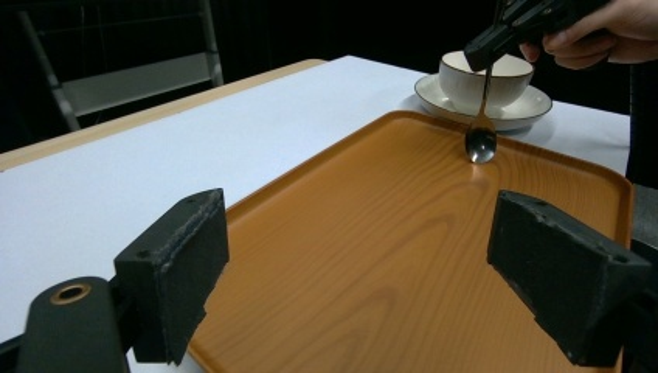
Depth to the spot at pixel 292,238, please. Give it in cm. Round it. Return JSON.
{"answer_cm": 27}
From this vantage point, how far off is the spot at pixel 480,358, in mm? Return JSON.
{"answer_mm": 193}
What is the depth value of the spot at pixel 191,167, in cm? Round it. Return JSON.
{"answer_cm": 36}
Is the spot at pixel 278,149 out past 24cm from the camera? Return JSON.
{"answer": true}
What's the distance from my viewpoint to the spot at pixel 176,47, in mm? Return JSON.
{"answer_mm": 1903}
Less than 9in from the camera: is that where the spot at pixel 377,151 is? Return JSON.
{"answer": false}
